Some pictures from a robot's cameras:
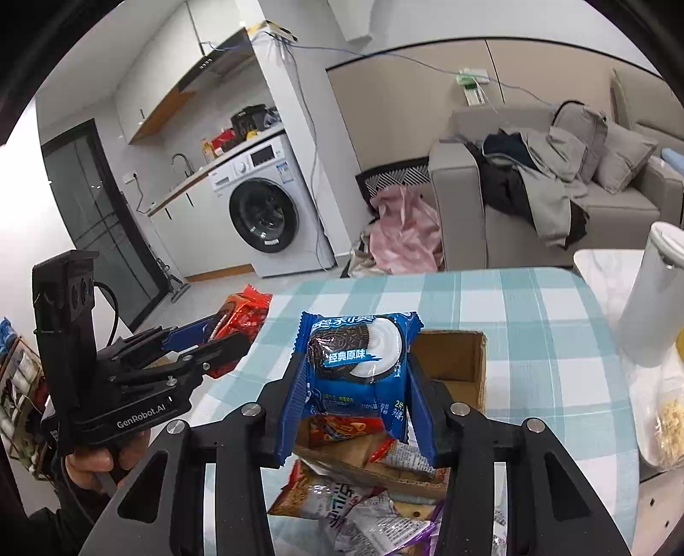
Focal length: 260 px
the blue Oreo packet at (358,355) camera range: 11.5 cm
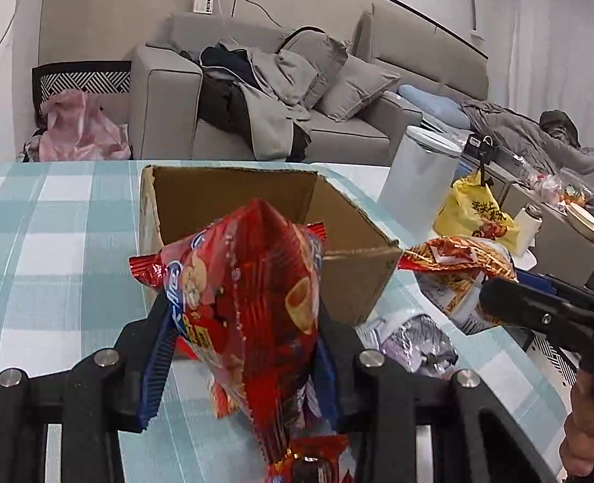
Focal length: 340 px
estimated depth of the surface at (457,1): 268.8 cm
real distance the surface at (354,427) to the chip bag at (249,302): 4.2 cm
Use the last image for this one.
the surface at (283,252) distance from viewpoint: 8.4 cm
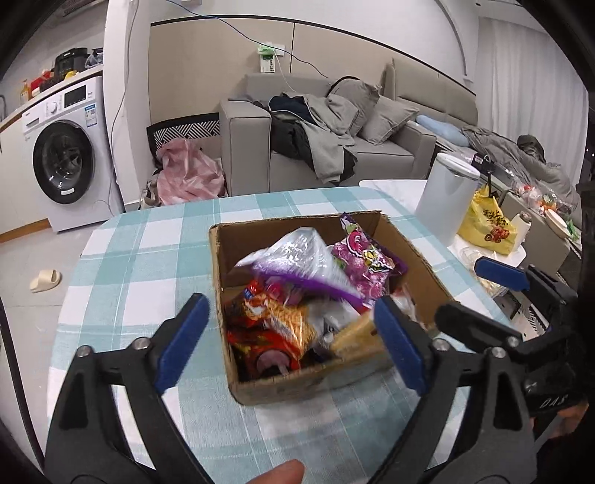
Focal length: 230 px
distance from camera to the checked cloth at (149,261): 38.9 cm
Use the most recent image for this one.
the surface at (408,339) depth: 8.1 cm
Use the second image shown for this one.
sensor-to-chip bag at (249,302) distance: 8.4 cm
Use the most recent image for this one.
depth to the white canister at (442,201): 62.1 cm
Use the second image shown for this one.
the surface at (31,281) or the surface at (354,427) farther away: the surface at (31,281)
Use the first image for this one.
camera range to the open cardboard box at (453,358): 29.4 cm
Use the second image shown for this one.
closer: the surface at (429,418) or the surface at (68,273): the surface at (429,418)
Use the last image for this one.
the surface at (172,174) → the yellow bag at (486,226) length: 207.9 cm
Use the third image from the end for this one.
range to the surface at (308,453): 20.8 cm
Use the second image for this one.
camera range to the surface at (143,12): 156.5 cm
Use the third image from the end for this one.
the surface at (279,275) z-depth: 195.4 cm
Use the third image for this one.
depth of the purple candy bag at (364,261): 26.8 cm
